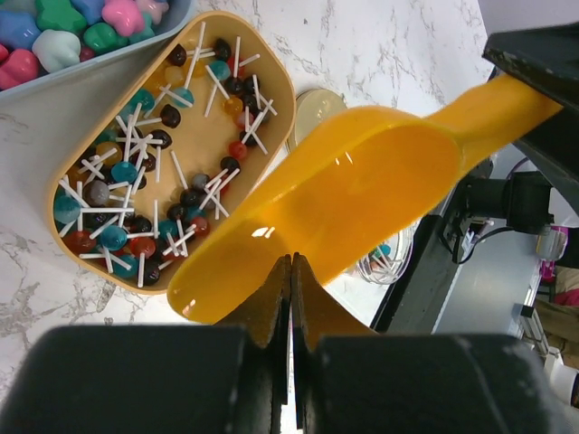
Is point [278, 313] farther from the camera than point [162, 230], or is it the other way around?

Point [162, 230] is deeper.

Length of the straight line joining point [304, 108] and point [546, 172]? A rough figure will do.

Somewhere around 220 mm.

Report the depth value at point [546, 172]. A rough figure will do.

Depth: 148 mm.

How distant is point [229, 167] from point [408, 172]? A rough figure will do.

Approximately 161 mm.

Give me the depth of point [304, 108]. A rough figure will do.

I'd say 328 mm.

distance from point [422, 249] to point [162, 230]? A rough figure will do.

That's roughly 392 mm.

What's the range from the camera to point [422, 249]? A rough figure will do.

518 mm.

What's the distance from my viewpoint to point [229, 167]? A rough figure will do.

Maybe 274 mm.

